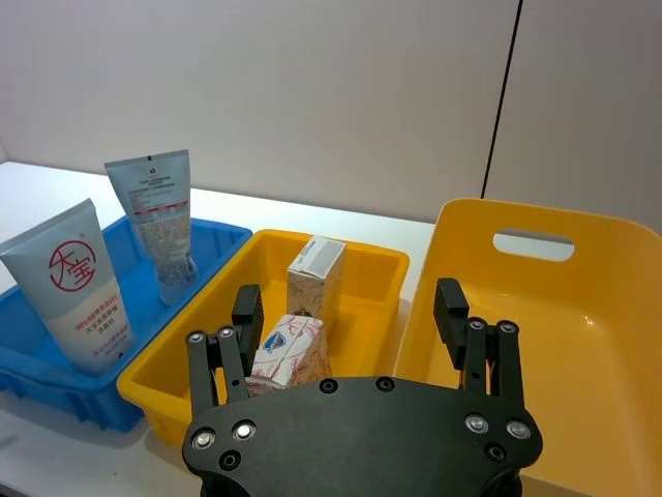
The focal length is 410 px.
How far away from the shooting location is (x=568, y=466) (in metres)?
0.31

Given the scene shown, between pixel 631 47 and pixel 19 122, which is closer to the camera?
pixel 631 47

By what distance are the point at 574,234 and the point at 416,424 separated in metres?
0.37

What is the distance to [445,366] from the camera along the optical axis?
39.2 cm

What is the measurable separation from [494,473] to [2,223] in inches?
30.51

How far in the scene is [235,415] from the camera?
11.4 centimetres

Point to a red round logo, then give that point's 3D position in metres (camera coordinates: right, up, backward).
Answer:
(78,285), at (-0.189, -0.028, -0.299)

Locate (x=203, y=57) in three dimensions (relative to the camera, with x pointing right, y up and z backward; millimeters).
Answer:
(-180, 263, -560)

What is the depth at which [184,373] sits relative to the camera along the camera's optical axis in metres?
0.36

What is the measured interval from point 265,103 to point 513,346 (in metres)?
0.51

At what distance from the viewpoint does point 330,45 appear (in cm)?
49.6

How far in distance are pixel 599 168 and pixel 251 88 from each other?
1.492 ft

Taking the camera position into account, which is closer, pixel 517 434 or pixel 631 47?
pixel 517 434

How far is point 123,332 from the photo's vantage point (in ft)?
1.16

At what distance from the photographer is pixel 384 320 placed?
35.8 cm

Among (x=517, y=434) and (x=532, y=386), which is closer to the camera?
(x=517, y=434)

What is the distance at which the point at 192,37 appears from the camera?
548 mm

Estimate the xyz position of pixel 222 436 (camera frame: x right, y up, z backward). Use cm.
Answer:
(-3.0, -5.1, -10.9)
